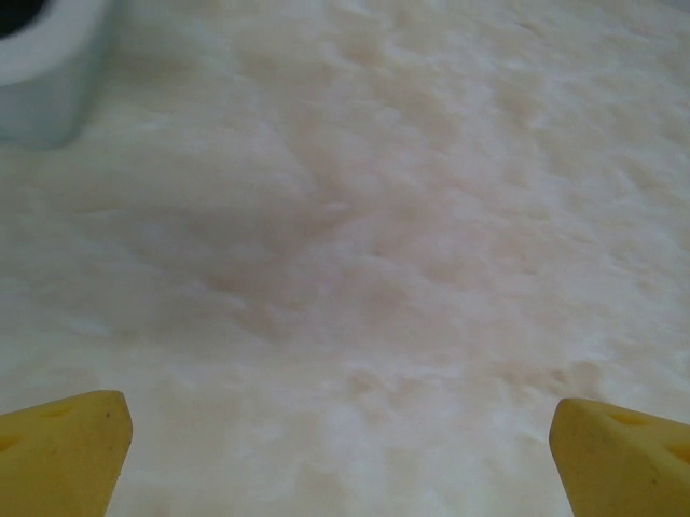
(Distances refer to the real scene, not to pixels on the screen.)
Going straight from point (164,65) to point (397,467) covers 0.273 metres.
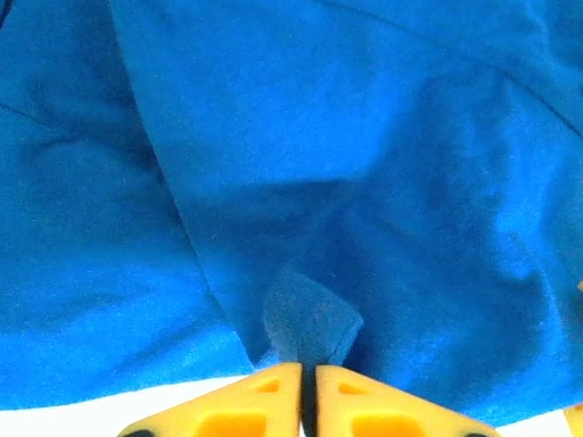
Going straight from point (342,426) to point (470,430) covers 0.019 metres.
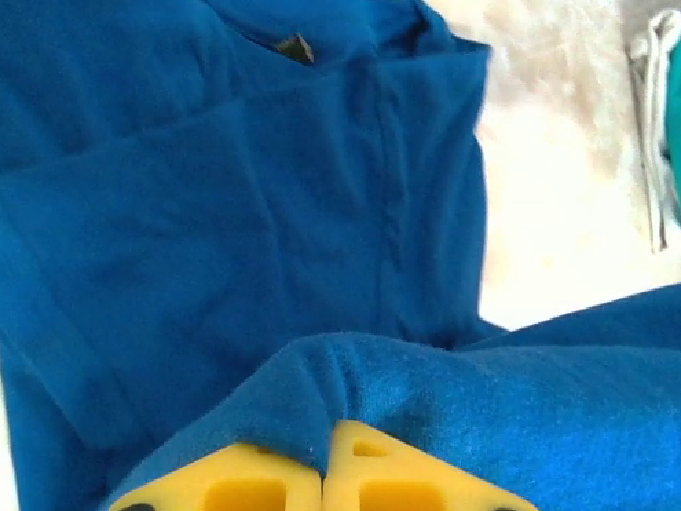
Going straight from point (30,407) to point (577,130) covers 0.391 metres.
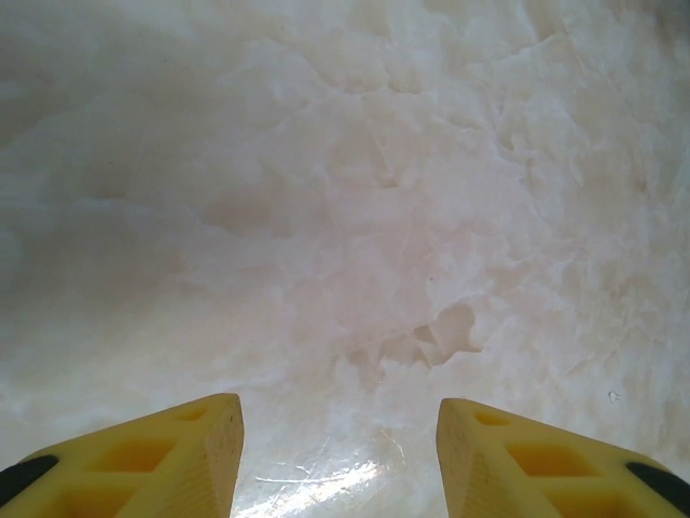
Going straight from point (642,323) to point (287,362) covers 0.276 metres.
